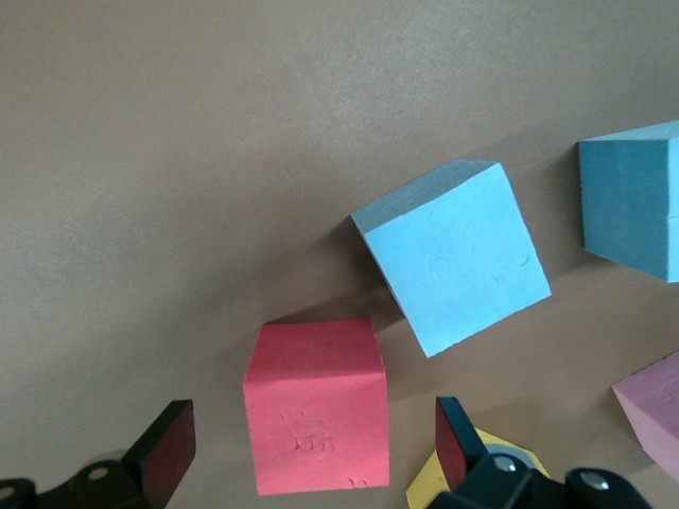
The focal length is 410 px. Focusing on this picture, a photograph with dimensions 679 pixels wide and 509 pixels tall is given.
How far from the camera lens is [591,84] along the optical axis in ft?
0.665

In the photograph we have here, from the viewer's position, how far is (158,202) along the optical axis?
20.6 centimetres

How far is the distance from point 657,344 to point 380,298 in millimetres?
171

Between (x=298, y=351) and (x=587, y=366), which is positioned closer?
(x=298, y=351)

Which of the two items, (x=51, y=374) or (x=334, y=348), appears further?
(x=51, y=374)

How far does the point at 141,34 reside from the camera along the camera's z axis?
0.186 m

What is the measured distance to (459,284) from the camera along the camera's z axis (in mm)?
166

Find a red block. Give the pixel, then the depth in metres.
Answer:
(315, 418), 0.179 metres

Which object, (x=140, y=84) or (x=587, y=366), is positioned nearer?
(x=140, y=84)

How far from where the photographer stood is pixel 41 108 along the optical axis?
192 mm

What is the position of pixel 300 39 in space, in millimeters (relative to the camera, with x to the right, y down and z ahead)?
(-19, -101, 190)

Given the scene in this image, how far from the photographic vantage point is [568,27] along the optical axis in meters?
0.195

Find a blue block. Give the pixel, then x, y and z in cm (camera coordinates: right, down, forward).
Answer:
[456, 271], at (4.6, 0.6, 16.5)

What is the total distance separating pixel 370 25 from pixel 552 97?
3.80 inches

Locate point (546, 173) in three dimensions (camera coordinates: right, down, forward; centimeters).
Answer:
(10.7, -4.3, 21.4)

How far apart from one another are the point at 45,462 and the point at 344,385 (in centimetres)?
20.2

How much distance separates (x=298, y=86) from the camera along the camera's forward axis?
0.195 m

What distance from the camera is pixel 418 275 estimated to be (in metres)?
0.164

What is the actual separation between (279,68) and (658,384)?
0.271 m
